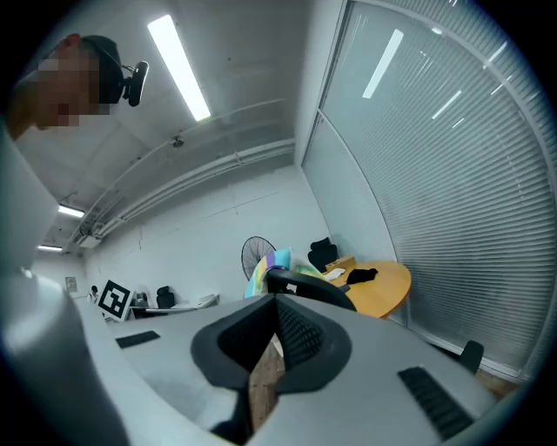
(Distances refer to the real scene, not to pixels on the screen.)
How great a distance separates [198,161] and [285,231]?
6.976 feet

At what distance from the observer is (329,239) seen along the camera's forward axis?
1.983 metres

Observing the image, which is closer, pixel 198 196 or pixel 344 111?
pixel 344 111

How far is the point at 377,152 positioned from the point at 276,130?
89.34 inches

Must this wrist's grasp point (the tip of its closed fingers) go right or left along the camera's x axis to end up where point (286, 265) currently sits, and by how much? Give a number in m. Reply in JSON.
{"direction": "right", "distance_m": 0.025}

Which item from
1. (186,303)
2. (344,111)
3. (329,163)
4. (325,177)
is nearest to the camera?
(344,111)

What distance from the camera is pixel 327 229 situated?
202.4 centimetres

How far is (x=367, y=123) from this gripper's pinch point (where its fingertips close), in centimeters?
116.6

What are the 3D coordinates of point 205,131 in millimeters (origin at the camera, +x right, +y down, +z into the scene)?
(-1333, -1743, 1927)

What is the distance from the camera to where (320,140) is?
4.382 ft

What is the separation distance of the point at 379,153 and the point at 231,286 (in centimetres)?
254.3

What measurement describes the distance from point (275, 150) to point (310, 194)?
3.201 ft

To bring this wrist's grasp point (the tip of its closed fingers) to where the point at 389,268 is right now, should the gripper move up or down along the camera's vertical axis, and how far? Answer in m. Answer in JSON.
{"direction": "down", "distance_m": 0.268}

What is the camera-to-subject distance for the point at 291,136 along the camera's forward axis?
2.020 meters

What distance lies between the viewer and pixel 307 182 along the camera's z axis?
214.5 centimetres

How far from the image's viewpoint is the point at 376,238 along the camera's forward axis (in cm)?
103.4

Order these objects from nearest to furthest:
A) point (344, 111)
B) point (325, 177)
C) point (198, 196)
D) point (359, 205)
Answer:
point (344, 111)
point (359, 205)
point (325, 177)
point (198, 196)

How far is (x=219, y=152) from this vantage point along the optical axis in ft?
7.066

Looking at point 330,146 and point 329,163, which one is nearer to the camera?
point 330,146

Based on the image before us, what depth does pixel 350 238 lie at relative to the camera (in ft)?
4.797

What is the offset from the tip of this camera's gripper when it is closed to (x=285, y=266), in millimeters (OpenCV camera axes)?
(21, 28, 157)

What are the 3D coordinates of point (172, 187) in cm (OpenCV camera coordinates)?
(-181.7, -67.0, 185.6)

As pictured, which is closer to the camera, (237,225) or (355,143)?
(355,143)

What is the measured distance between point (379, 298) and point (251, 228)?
198.8 centimetres

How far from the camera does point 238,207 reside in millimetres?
2290

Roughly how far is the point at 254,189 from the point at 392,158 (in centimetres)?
209.7

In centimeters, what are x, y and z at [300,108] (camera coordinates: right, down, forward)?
(29.6, -156.2, 137.7)
